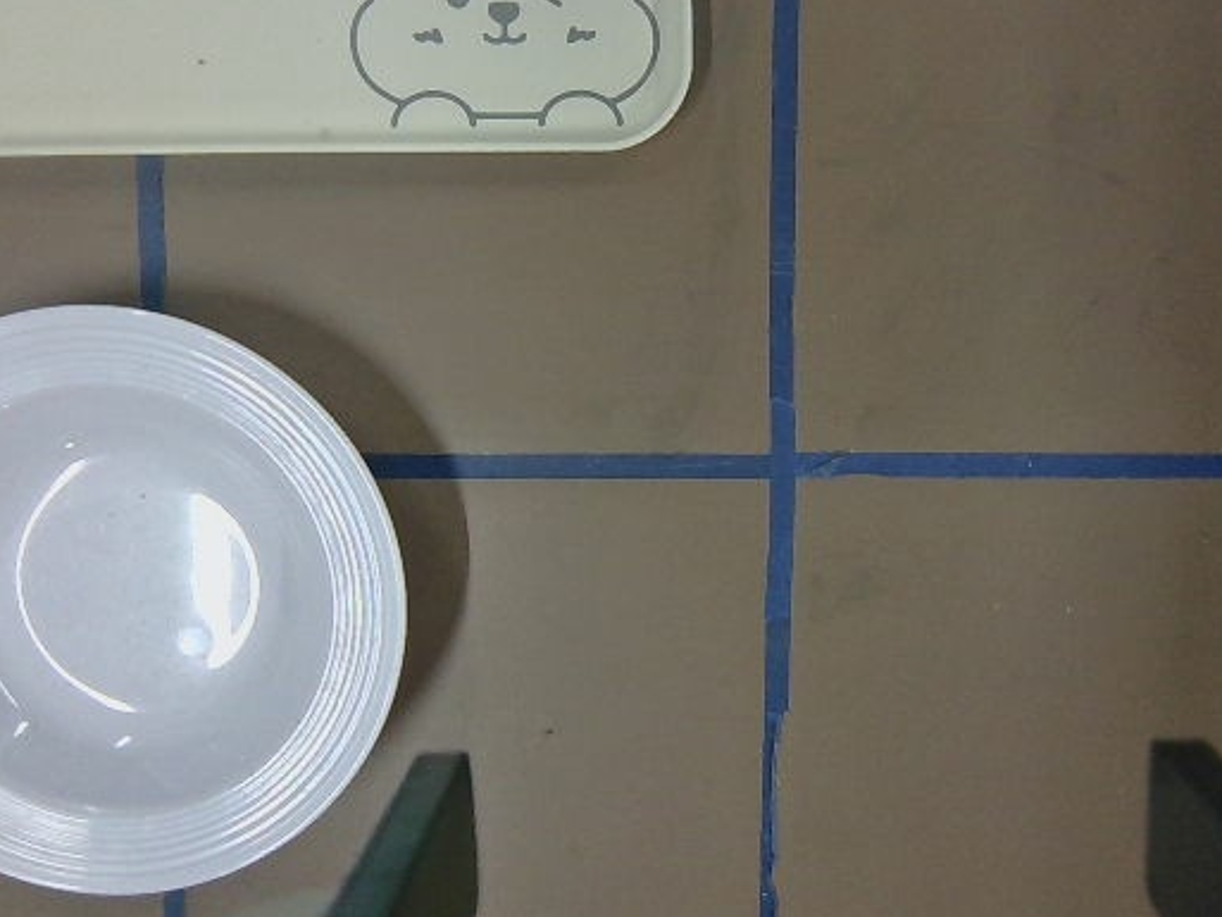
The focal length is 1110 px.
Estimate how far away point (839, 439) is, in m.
0.442
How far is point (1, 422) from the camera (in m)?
0.406
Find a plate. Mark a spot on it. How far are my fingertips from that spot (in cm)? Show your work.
Where the fingertips would meet: at (803, 770), depth ≈ 16.0 cm
Plate: at (148, 599), depth ≈ 43.3 cm
Forward = object depth - fingertip depth = 43.3 - 16.0 = 27.3 cm
Right of the fingertips ≈ -23.6 cm
Down from the fingertips ≈ 3.1 cm
Total distance = √(forward² + right² + down²) = √(27.3² + (-23.6)² + 3.1²) = 36.2 cm
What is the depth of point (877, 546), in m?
0.446
